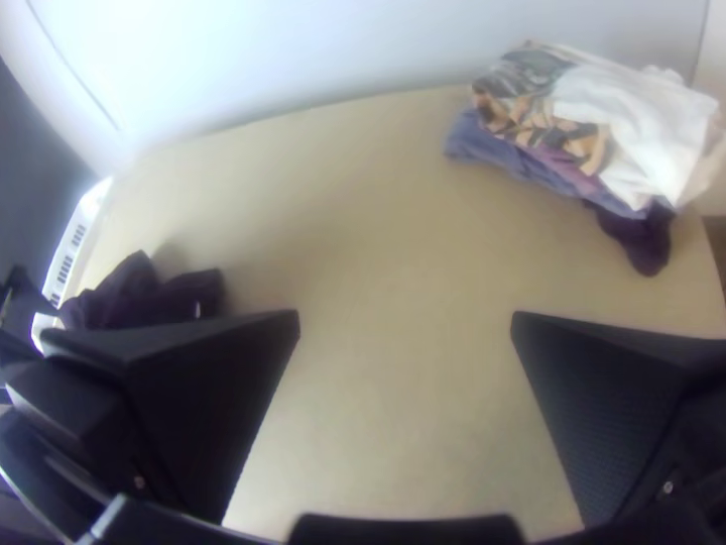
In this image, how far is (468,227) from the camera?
0.376 metres

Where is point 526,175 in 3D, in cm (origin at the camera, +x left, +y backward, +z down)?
(-19.2, -36.4, -11.3)

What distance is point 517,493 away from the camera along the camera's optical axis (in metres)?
0.242

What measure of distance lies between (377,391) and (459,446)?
0.319 ft

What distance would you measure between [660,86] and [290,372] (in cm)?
50.4

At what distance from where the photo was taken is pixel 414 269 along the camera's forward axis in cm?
37.6

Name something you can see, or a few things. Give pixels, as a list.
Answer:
- shirt [140,298]

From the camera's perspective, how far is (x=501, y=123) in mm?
331

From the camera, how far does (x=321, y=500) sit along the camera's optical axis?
300mm

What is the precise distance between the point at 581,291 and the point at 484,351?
0.383 ft

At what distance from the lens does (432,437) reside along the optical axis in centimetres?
29.5

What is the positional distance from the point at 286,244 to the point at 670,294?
0.468m

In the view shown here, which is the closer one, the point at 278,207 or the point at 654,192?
the point at 654,192

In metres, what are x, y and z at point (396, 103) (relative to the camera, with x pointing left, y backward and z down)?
(-0.050, -0.517, -0.275)

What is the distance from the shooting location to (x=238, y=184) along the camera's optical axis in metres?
0.563

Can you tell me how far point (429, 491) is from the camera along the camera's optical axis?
0.894 feet

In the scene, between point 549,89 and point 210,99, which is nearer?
point 549,89

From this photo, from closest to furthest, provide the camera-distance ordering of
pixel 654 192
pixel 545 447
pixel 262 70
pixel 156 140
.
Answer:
pixel 654 192
pixel 545 447
pixel 262 70
pixel 156 140
